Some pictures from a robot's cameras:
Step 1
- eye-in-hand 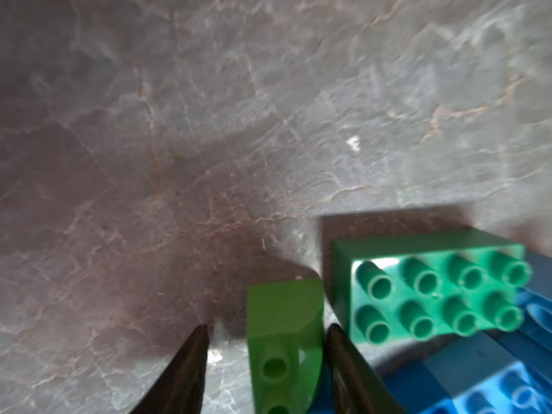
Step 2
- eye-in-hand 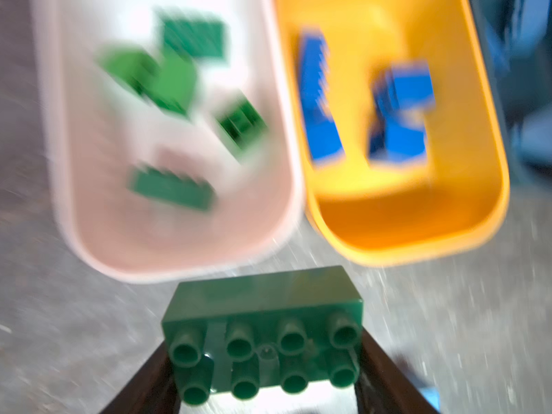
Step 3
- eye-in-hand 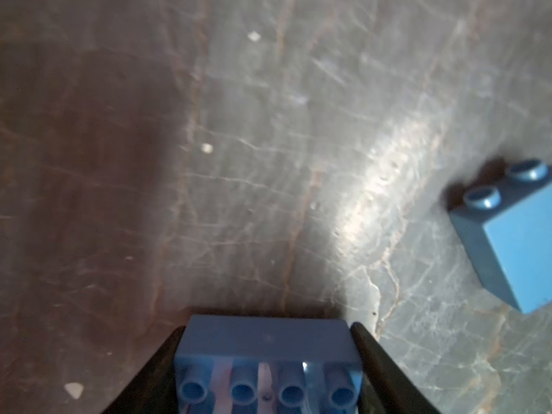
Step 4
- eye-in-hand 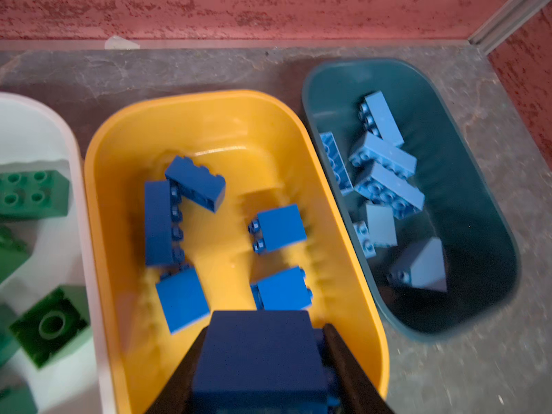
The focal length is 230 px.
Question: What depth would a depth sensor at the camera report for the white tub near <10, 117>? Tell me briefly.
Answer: Roughly 15.0 cm from the viewpoint.

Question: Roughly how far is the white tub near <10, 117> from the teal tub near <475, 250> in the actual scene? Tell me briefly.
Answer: approx 41.0 cm

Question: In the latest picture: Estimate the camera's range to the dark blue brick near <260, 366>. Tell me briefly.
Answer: It's roughly 7.1 cm from the lens.

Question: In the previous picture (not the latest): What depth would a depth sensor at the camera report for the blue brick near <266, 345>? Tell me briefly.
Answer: It's 8.2 cm away.

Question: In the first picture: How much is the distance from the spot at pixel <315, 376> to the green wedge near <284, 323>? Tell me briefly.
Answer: 2.6 cm or so.

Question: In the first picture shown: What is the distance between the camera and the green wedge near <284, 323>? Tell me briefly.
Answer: The depth is 7.9 cm.

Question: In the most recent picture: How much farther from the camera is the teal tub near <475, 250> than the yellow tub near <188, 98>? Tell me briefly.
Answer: 6.9 cm behind.

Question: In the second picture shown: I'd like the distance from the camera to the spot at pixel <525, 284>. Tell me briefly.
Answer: Somewhere near 26.0 cm.

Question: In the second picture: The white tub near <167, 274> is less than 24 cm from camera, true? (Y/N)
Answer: Y

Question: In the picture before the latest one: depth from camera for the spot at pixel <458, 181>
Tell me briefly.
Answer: Roughly 9.1 cm from the viewpoint.

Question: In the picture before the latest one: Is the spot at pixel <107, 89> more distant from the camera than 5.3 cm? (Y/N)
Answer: Y

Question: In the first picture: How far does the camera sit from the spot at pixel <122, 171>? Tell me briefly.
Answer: It's 8.4 cm away.

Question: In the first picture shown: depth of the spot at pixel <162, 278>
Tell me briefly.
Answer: Roughly 9.4 cm from the viewpoint.

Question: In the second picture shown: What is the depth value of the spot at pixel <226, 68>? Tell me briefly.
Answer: Its depth is about 23.5 cm.

